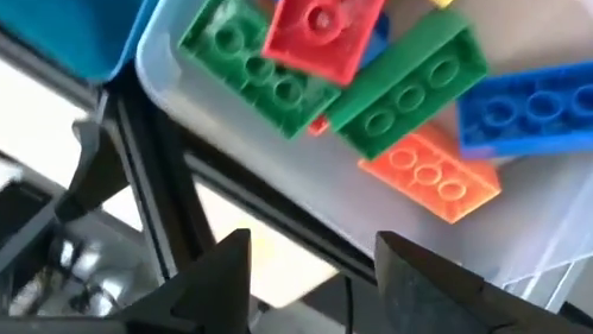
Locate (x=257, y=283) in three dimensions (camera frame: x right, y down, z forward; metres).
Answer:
(-0.038, 0.111, 0.362)

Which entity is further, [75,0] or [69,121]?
[69,121]

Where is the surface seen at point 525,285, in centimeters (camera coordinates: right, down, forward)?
(10.3, 5.4, 17.9)

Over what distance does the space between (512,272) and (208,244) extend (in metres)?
0.14

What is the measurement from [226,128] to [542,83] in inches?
5.40

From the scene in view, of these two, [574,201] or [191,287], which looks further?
[574,201]

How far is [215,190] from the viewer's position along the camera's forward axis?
256 millimetres

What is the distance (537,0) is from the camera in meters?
0.17

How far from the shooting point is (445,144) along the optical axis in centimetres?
19.3

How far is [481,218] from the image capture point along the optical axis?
0.702ft

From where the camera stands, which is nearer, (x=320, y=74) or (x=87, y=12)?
(x=320, y=74)

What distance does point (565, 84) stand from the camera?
16.5 cm

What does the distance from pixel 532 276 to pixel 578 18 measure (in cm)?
11.0

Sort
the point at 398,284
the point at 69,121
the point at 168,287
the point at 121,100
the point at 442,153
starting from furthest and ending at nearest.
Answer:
the point at 69,121 → the point at 442,153 → the point at 121,100 → the point at 398,284 → the point at 168,287

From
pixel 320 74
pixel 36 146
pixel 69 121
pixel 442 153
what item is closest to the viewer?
pixel 320 74

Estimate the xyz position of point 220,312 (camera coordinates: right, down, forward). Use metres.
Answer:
(-0.014, 0.027, 0.071)

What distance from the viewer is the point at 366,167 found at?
20.5 centimetres

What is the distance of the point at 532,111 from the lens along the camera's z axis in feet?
0.55

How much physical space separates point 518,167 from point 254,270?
22.7 centimetres

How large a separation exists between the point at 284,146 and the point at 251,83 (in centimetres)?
4.8

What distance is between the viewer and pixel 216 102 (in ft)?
0.59

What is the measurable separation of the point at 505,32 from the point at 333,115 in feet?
0.28

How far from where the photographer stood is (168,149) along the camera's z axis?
160 mm
